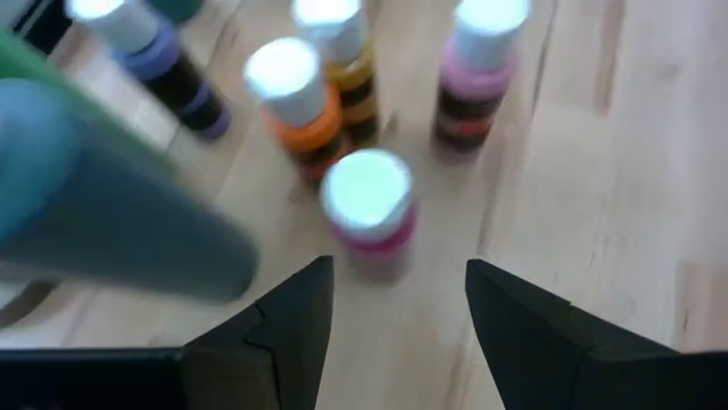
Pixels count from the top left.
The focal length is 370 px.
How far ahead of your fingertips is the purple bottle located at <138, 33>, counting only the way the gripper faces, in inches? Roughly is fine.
around 3 in
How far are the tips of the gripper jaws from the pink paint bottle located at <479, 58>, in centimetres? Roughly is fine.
around 9 cm
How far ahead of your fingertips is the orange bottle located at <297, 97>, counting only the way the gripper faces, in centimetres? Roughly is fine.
around 4 cm
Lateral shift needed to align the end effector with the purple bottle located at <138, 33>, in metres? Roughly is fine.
left 0.12 m
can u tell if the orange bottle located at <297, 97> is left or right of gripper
left
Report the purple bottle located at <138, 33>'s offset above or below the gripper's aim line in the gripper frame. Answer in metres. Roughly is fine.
up 0.07 m
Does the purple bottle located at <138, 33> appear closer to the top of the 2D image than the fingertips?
yes
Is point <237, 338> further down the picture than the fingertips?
yes
